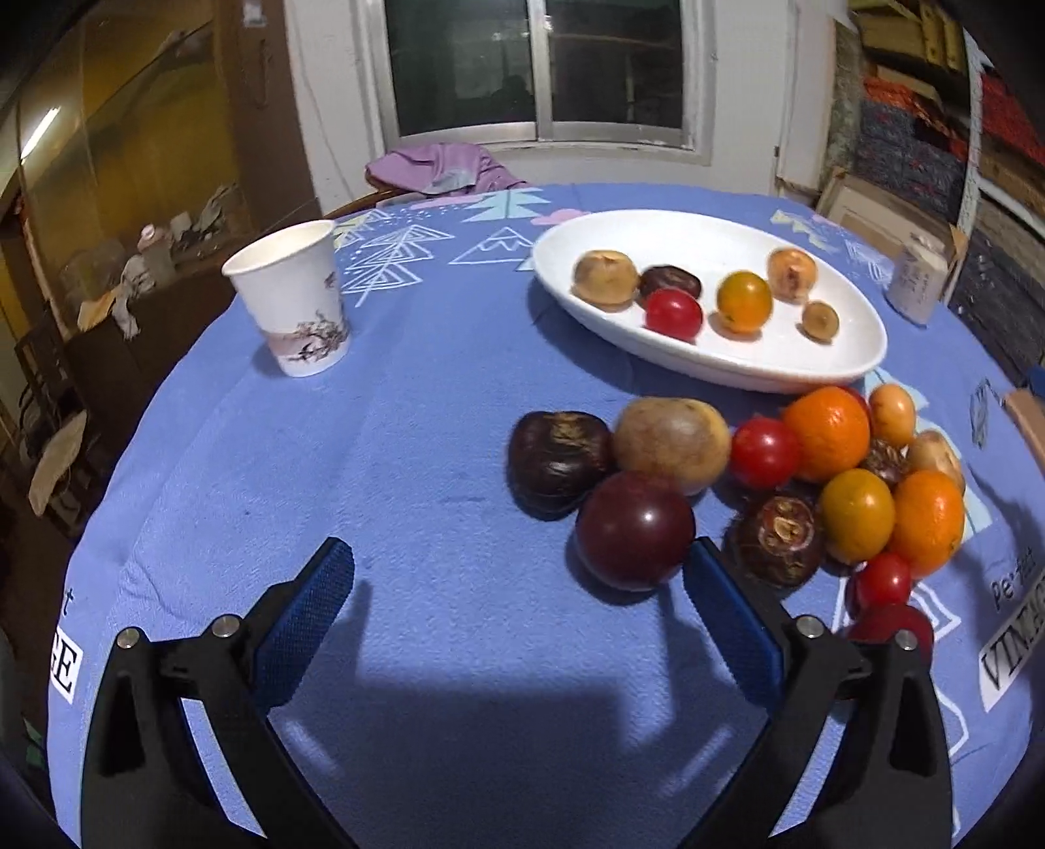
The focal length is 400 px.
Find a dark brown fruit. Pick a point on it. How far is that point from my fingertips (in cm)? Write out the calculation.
Where the fingertips would meet: pixel (515, 535), depth ≈ 13.1 cm
Dark brown fruit: pixel (559, 458), depth ≈ 14.7 cm
Forward = object depth - fingertip depth = 14.7 - 13.1 = 1.6 cm
Right of the fingertips ≈ 1.6 cm
Down from the fingertips ≈ -2.5 cm
Distance = √(forward² + right² + down²) = √(1.6² + 1.6² + (-2.5)²) = 3.4 cm
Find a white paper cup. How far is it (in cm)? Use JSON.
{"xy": [291, 307], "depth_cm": 19.4}
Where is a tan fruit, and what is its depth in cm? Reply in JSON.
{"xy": [670, 445], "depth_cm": 12.9}
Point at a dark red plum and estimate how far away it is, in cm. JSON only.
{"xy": [634, 529], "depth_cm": 11.2}
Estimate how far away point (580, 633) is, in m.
0.12
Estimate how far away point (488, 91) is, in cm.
102.2
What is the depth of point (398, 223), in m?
0.43
